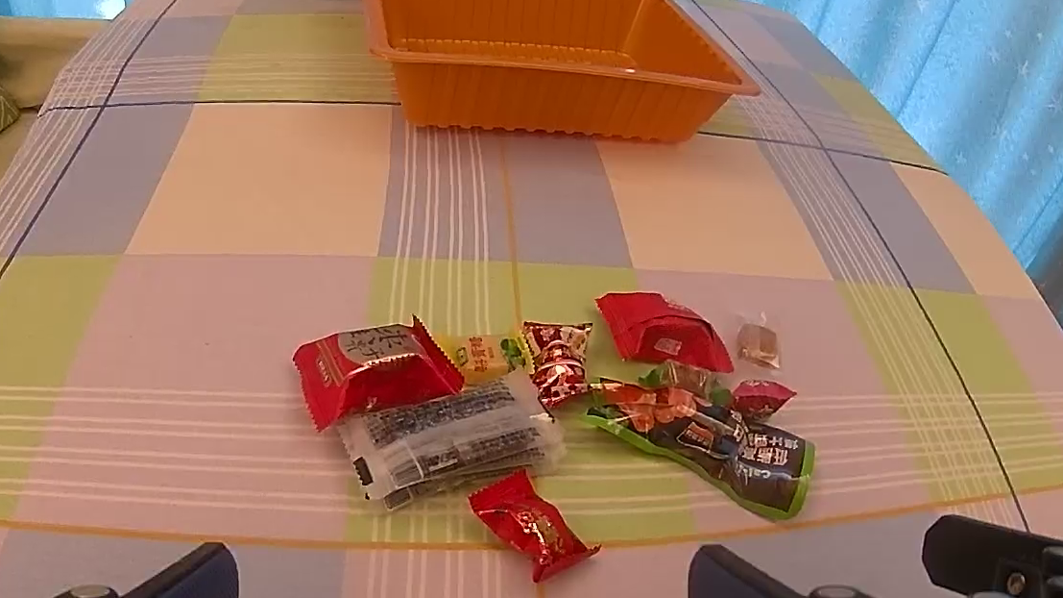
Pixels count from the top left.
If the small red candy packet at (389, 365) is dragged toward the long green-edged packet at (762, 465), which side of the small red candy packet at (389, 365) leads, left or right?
right
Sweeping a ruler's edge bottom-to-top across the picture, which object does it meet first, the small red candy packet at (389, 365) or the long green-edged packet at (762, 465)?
the long green-edged packet
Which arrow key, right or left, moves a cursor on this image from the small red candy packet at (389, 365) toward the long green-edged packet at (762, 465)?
right
